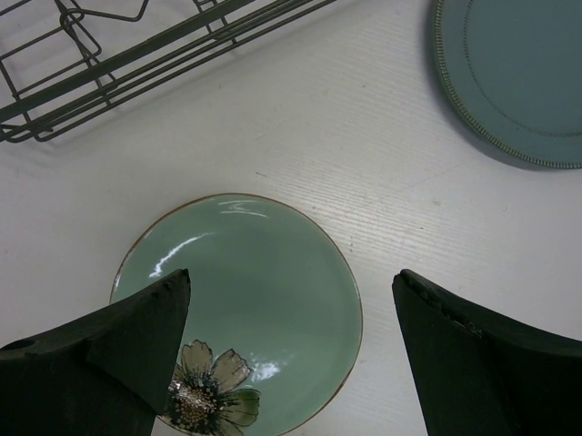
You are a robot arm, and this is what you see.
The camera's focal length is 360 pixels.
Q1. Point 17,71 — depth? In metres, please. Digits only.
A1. 0.289

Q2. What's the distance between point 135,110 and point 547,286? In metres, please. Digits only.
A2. 0.378

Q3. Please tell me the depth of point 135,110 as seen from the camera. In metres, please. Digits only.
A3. 0.293

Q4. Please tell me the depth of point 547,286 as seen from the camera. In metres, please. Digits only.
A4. 0.302

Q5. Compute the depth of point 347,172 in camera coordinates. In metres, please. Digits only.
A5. 0.297

